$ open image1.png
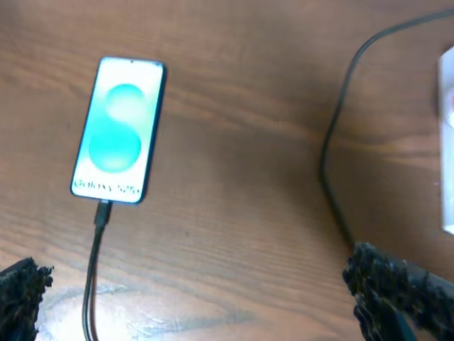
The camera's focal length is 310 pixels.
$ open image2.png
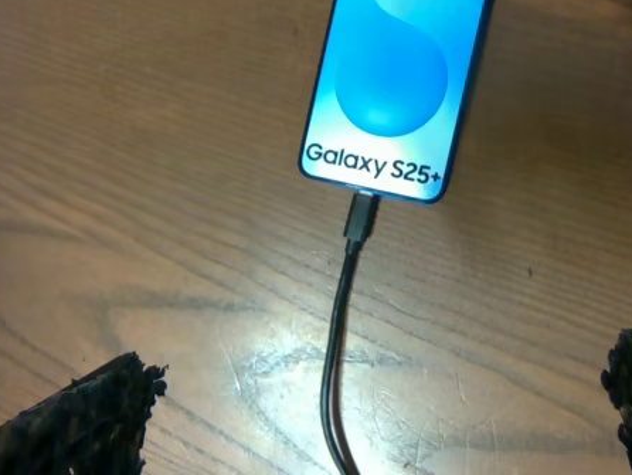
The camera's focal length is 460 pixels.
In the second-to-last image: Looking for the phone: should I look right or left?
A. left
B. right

A

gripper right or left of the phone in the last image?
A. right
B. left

B

